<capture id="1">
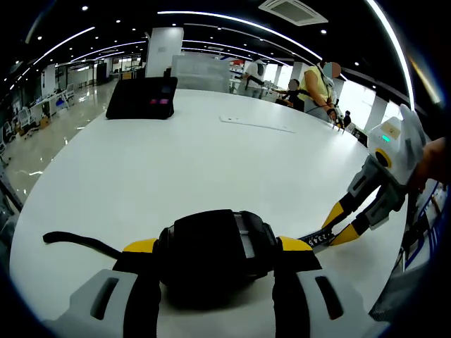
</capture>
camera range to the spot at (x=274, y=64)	541.1 cm
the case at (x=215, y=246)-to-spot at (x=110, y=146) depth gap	18.5 cm
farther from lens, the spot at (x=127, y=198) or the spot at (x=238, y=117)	the spot at (x=238, y=117)
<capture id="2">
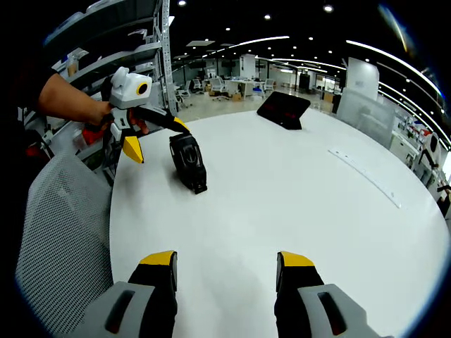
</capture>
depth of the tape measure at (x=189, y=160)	24.6 cm
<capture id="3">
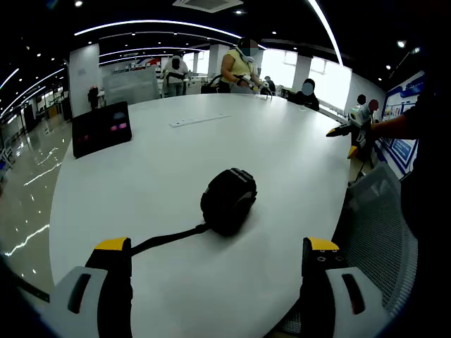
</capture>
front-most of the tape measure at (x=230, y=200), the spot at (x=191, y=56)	the tape measure at (x=230, y=200)
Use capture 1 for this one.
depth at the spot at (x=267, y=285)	12.2 cm
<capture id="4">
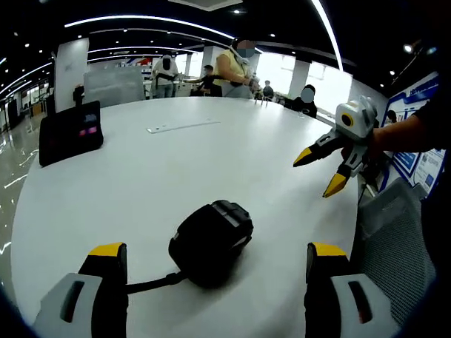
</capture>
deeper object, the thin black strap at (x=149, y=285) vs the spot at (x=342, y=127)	the spot at (x=342, y=127)
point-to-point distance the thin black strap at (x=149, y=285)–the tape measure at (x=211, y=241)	10.2 cm
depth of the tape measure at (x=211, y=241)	11.2 cm
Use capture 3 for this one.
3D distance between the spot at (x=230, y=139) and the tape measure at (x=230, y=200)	34.2 cm
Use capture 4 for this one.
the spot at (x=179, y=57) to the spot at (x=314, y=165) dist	783.4 cm
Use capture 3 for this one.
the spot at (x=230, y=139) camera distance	49.1 cm
